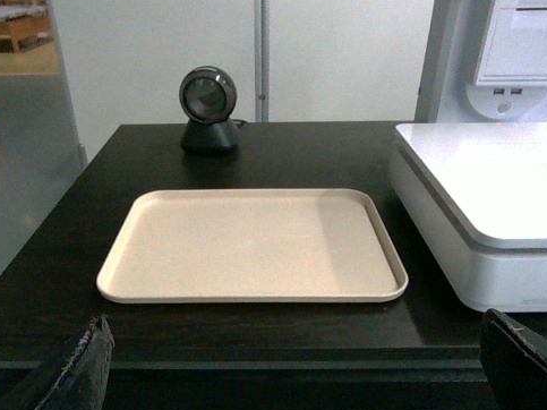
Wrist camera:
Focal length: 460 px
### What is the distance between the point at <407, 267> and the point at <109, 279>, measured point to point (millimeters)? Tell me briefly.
As the crow flies, the point at <407, 267> to the point at <109, 279> is 305 millimeters.

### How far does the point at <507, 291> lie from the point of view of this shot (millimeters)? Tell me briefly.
Looking through the camera, the point at <507, 291> is about 384 millimeters away.

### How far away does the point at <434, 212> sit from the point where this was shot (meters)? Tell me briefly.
From the viewpoint of this photo, the point at <434, 212> is 0.462 meters away.

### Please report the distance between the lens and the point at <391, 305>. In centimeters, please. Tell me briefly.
The distance between the lens and the point at <391, 305> is 42.6 centimeters.

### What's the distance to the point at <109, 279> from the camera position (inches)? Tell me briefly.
The z-distance from the camera to the point at <109, 279> is 17.8 inches.

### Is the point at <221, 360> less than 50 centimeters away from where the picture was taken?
yes

